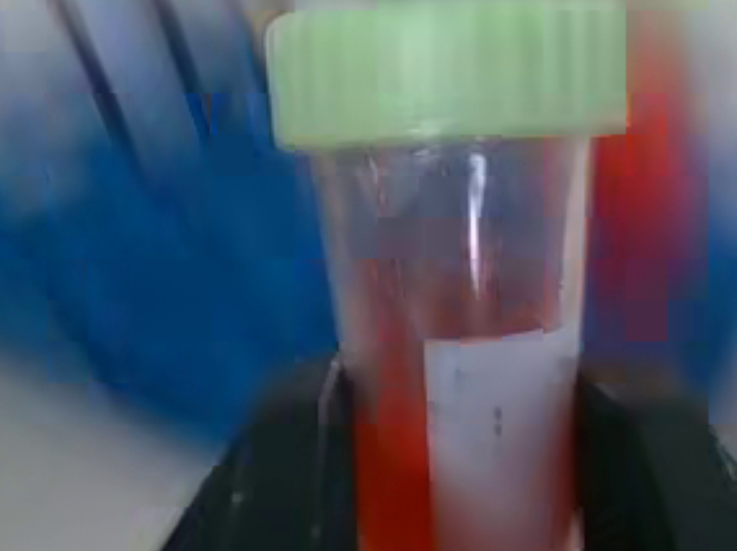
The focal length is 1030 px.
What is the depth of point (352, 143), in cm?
8.6
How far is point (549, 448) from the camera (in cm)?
9.8
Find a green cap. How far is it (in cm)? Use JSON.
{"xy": [409, 65], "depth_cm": 8.2}
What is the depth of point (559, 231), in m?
0.091
